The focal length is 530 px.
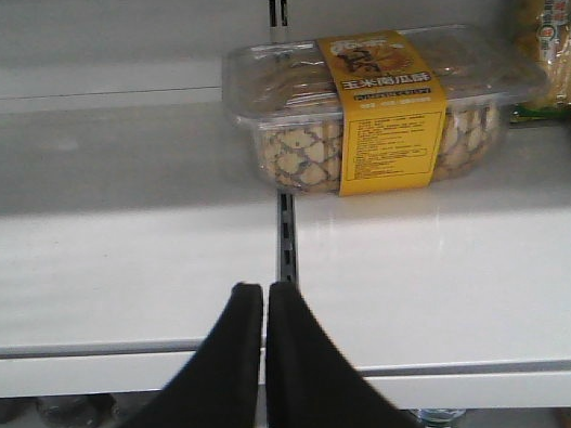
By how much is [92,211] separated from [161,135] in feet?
0.421

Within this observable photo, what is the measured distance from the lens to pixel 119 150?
1.736 feet

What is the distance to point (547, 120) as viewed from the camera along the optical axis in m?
0.507

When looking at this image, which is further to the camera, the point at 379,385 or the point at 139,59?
the point at 139,59

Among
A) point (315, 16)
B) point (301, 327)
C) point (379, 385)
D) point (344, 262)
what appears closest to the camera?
point (301, 327)

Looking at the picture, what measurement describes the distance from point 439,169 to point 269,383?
1.153ft

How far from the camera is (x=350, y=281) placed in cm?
36.2

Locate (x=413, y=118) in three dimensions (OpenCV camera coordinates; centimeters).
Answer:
(9.1, -6.8, 38.4)

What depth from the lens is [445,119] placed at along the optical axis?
1.289 ft

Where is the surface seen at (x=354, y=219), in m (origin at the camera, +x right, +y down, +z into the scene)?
(0.053, 0.004, 0.413)

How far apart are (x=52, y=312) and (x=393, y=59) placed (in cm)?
31.6

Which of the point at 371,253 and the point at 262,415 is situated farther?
the point at 371,253

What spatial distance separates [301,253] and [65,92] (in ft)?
1.218

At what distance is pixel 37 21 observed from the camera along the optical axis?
545 millimetres

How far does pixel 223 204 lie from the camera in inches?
17.51

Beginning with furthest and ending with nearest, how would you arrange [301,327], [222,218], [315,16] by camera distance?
[315,16]
[222,218]
[301,327]

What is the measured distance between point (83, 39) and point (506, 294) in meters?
0.472

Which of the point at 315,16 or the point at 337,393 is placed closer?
the point at 337,393

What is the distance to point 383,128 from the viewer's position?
0.386 m

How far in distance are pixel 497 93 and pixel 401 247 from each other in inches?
5.12

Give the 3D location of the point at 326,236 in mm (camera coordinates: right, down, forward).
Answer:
(30, 17, 398)

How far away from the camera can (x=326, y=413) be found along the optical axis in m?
0.072

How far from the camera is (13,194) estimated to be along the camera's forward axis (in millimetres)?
483
